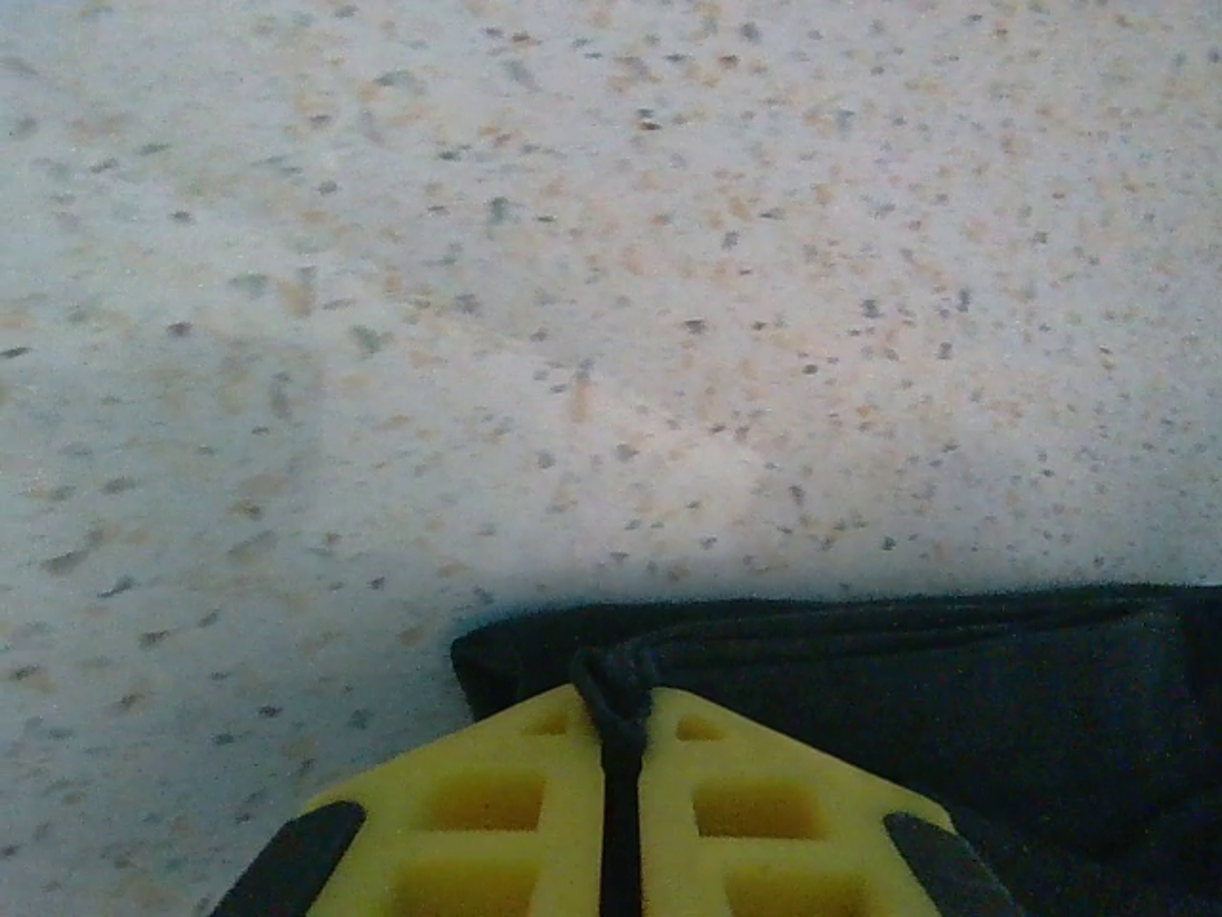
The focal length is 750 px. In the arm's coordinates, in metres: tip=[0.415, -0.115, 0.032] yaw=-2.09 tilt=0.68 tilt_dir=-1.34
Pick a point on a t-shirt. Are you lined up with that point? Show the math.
T-shirt: at (953, 705)
Going straight down, the gripper lands at: (553, 684)
Offset right in the image: about 0.089 m
Offset up in the image: about -0.018 m
Image right, in the arm's axes = (cos(yaw), sin(yaw)) = (cos(-2.09), sin(-2.09)) = (-0.496, -0.868)
Image up, in the arm's axes = (-sin(yaw), cos(yaw)) = (0.868, -0.496)
Move = offset right * image right + offset up * image up = 0.089 * (-0.496, -0.868) + (-0.018) * (0.868, -0.496) = (-0.060, -0.068) m
New position = tip + move = (0.415, -0.115) + (-0.060, -0.068) = (0.355, -0.183) m
Length of the move = sqrt((-0.060)^2 + (-0.068)^2) = 0.091 m
Lined up (within 0.02 m)? 0.091 >= 0.02, so no
